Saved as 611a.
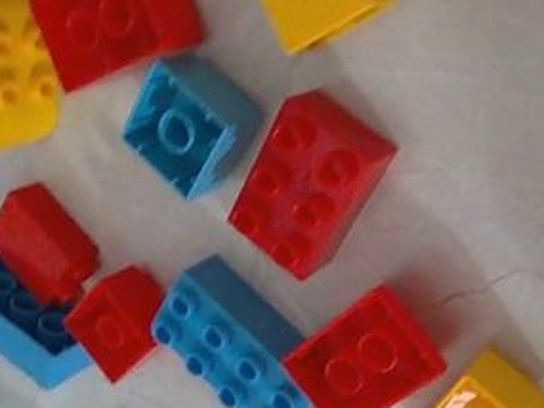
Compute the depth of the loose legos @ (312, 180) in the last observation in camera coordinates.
22.0 cm.
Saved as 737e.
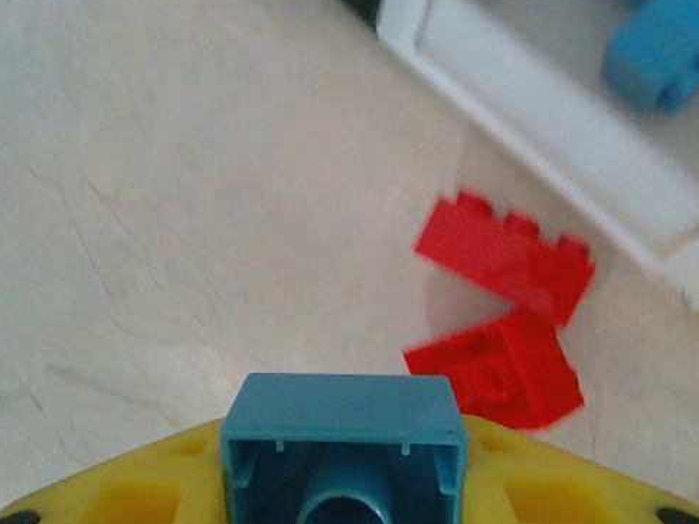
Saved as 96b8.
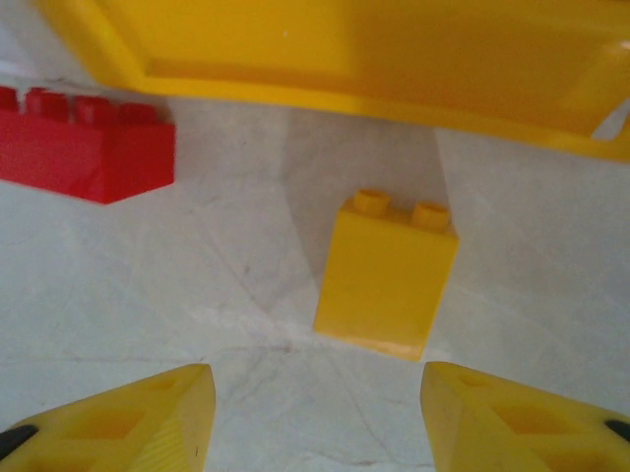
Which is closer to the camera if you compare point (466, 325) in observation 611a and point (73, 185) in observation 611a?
Point (466, 325) in observation 611a.
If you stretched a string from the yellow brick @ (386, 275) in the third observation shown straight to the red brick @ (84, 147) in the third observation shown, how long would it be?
8.2 cm.
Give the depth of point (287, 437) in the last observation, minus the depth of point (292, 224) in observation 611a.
-7.6 cm.
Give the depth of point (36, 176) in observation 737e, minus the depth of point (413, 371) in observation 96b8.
14.0 cm.
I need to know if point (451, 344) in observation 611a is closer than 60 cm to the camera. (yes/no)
Yes.
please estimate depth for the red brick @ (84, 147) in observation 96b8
9.4 cm.
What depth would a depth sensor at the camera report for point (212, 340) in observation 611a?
25.9 cm.
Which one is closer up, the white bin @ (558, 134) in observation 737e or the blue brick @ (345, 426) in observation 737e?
The blue brick.
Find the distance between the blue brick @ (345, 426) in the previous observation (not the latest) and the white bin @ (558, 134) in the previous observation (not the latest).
10.8 cm.
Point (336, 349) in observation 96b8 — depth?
13.1 cm.
